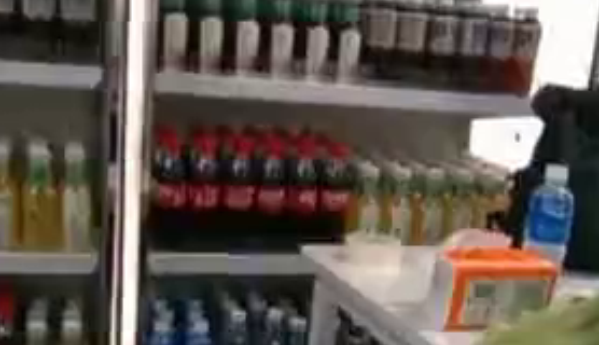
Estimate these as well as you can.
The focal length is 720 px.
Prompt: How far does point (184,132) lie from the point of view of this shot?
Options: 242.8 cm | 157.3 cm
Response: 157.3 cm

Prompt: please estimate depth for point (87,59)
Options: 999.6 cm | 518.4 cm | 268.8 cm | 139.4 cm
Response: 139.4 cm

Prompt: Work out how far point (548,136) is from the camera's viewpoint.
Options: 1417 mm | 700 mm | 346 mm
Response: 1417 mm

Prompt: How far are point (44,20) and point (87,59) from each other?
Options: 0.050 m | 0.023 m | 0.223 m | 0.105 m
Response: 0.105 m

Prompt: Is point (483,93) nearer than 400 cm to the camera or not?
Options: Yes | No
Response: Yes

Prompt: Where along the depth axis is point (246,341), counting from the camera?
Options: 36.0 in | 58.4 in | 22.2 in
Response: 58.4 in

